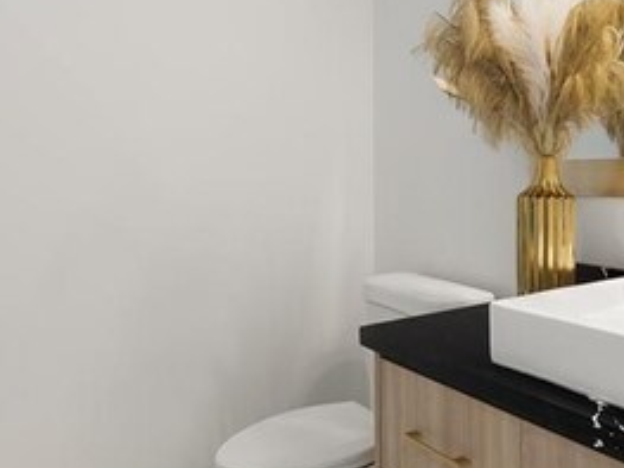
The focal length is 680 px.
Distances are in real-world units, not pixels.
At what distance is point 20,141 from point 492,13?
119cm

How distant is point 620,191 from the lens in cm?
138

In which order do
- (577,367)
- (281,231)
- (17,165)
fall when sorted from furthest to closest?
(281,231) > (17,165) > (577,367)

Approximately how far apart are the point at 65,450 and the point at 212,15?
1221 mm

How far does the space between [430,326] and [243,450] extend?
60 centimetres

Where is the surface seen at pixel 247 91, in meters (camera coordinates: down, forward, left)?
(-0.43, 2.03, 0.18)

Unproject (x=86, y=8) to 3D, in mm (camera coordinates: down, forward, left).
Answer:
(-589, 1808, 573)

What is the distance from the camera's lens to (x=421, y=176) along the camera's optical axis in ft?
6.57

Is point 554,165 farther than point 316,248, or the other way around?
point 316,248

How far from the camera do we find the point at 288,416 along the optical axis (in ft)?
6.10

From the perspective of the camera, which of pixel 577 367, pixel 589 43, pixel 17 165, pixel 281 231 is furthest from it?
pixel 281 231

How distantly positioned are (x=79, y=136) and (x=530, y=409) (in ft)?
4.47

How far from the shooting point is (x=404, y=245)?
210 centimetres

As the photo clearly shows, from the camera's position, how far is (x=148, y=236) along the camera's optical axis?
1950 mm

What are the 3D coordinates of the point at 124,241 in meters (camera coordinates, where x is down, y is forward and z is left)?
(0.01, 1.92, 0.49)

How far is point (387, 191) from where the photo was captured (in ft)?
7.11

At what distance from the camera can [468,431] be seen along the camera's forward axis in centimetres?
107

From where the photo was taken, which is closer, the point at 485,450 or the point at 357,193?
the point at 485,450

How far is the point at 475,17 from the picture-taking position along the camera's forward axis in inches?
51.1

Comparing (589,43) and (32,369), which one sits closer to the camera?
(589,43)

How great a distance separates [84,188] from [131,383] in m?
0.54

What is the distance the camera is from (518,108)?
4.40ft

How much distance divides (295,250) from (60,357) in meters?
0.70
